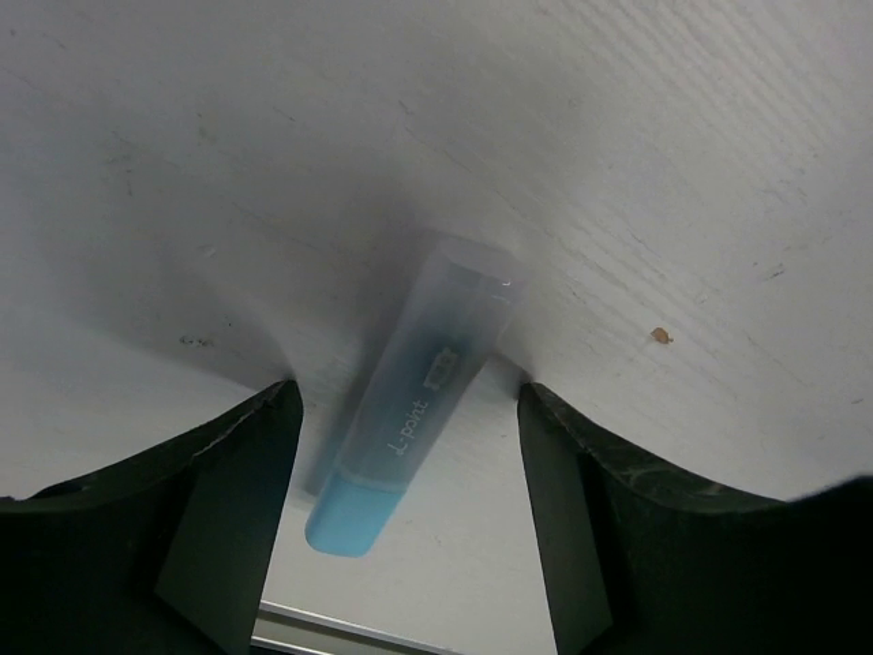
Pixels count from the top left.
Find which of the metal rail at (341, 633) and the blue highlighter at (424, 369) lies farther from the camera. the metal rail
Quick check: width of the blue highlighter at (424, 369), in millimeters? 23 mm
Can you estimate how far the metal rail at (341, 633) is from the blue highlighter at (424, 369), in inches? 8 in
